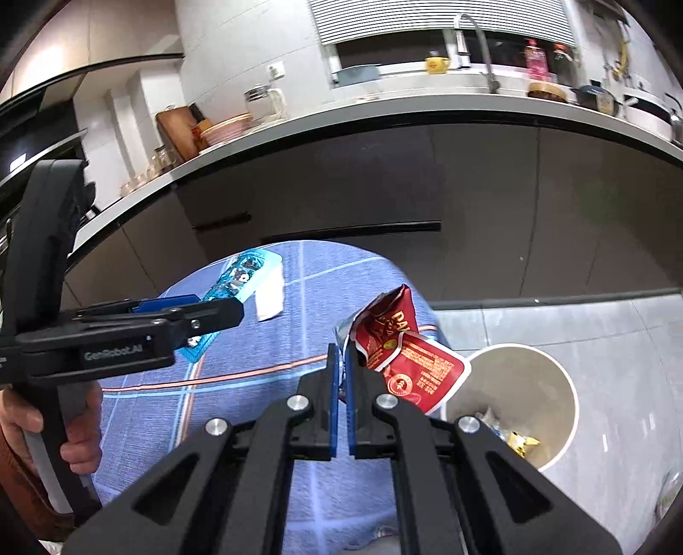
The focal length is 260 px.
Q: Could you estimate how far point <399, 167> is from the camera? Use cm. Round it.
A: 71
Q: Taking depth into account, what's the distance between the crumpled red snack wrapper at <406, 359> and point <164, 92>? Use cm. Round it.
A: 181
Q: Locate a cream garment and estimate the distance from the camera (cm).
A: no cream garment in view
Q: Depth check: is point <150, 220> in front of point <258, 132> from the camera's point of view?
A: no
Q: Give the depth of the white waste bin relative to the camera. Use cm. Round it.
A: 26
